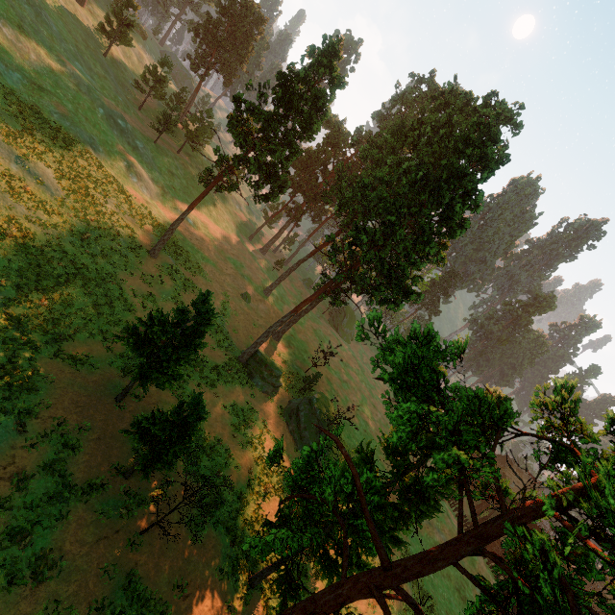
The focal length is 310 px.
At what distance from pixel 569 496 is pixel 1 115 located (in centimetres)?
3642

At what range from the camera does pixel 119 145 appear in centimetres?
3566

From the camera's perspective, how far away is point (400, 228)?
2339cm

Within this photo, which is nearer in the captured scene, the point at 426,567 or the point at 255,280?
the point at 426,567

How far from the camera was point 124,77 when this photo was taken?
160 ft

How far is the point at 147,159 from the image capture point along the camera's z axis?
40438mm

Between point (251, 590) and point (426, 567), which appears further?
point (251, 590)

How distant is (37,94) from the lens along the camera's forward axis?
28.1 metres

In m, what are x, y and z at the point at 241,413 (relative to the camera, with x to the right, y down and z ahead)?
(-5.74, 9.26, 26.83)

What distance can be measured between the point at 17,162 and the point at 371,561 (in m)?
41.3

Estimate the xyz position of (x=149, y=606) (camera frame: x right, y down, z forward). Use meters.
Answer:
(-6.46, 12.23, 12.56)

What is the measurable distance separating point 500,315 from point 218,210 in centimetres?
6916

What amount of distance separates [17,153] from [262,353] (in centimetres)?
2507

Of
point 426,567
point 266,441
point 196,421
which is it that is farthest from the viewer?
point 266,441

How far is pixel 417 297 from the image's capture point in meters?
29.3

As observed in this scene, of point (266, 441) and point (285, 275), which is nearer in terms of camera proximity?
point (266, 441)

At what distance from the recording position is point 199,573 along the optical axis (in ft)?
49.1

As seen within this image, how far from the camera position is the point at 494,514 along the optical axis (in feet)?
158

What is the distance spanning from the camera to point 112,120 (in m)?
36.8

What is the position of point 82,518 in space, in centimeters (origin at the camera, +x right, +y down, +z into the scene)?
(-949, 889, 1295)

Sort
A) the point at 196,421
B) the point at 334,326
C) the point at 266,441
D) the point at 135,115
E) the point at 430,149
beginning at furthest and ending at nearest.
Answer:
1. the point at 334,326
2. the point at 135,115
3. the point at 430,149
4. the point at 266,441
5. the point at 196,421

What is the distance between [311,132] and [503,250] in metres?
73.6

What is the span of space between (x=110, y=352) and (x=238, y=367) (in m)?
12.4
